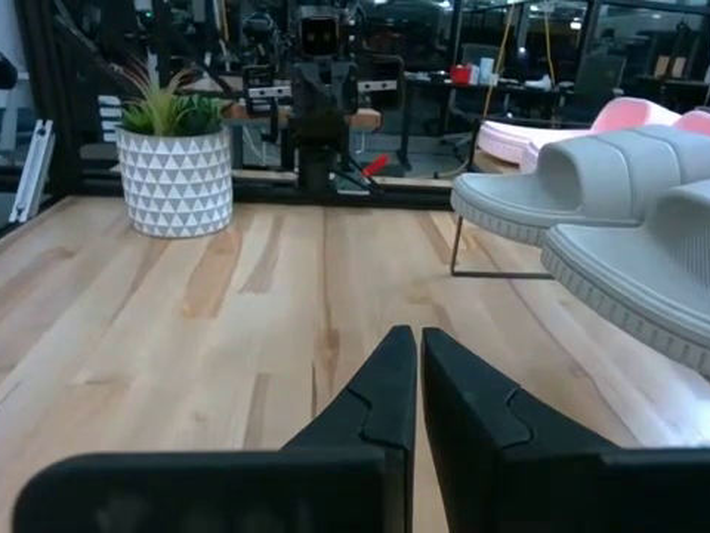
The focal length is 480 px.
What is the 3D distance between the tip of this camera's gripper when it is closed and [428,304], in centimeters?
39.8

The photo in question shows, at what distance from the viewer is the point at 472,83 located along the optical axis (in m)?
4.062

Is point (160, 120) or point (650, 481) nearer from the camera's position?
point (650, 481)

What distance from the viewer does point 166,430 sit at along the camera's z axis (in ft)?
1.067

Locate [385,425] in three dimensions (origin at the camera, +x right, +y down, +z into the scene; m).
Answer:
(0.004, 0.021, 0.064)

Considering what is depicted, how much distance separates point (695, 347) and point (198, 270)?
47.9 cm

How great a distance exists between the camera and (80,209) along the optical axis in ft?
2.264

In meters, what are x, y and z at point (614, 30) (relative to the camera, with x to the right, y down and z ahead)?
(2.248, -2.044, 4.010)

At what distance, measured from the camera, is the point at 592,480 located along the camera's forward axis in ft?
0.117

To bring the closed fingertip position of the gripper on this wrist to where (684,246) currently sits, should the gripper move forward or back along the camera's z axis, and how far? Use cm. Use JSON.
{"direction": "forward", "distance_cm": 8.2}

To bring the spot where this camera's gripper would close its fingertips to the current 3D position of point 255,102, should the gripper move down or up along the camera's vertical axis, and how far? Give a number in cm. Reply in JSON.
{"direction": "up", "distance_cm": 20.5}

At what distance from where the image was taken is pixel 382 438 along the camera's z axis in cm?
6.1

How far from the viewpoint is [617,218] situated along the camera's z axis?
22.7cm

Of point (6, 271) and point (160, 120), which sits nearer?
point (6, 271)

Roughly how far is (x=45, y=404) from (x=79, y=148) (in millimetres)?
502

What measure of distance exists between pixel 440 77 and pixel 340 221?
3733mm

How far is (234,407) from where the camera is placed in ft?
1.140

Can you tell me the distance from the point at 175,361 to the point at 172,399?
4.6 centimetres

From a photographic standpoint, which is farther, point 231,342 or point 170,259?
point 170,259

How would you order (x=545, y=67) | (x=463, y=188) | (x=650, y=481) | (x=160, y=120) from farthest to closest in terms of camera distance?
(x=545, y=67)
(x=160, y=120)
(x=463, y=188)
(x=650, y=481)

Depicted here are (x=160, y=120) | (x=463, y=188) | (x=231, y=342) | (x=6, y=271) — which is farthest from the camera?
(x=160, y=120)

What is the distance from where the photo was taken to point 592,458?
1.40 inches

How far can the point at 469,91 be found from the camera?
406.2 cm

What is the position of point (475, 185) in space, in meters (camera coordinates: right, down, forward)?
(0.066, -0.044, 0.261)

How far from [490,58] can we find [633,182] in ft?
15.115

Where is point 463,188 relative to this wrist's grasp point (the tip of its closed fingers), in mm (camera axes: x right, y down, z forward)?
(43, -60, 152)

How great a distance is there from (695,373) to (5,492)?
51.5 centimetres
